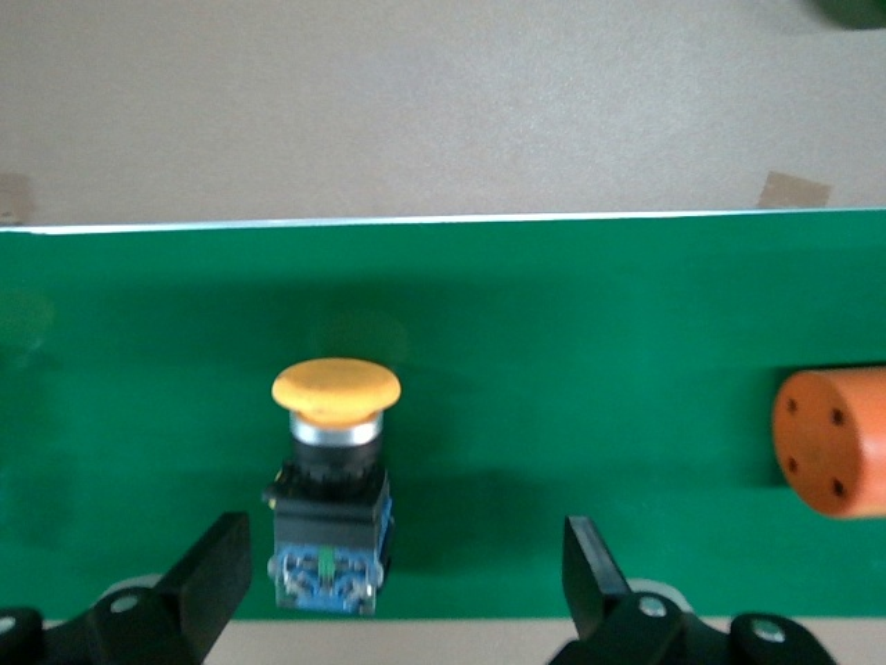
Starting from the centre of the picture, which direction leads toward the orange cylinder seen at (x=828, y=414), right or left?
right
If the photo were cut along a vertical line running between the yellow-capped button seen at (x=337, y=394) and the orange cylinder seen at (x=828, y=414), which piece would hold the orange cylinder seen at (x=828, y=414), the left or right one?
right
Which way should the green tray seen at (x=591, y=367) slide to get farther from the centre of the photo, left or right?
right
